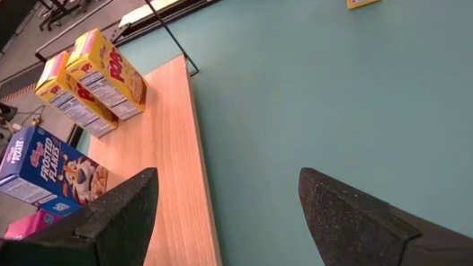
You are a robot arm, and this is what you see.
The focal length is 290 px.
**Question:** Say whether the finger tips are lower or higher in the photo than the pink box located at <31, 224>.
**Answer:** higher

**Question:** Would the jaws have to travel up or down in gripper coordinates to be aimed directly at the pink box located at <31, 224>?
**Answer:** down

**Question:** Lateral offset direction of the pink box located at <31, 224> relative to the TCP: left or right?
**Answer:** left

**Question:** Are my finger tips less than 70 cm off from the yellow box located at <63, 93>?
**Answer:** yes

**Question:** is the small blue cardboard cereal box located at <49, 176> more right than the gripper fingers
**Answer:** no

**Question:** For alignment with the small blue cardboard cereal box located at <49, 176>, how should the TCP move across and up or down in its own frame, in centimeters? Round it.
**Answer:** left: 18 cm, then down: 10 cm

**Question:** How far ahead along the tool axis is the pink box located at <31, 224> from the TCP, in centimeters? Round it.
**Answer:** 9 cm

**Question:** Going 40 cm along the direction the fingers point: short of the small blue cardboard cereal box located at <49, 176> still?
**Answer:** no

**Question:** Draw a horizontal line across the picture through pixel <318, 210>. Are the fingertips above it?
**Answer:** yes

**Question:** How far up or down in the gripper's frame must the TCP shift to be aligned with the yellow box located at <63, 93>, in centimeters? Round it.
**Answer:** down: 4 cm

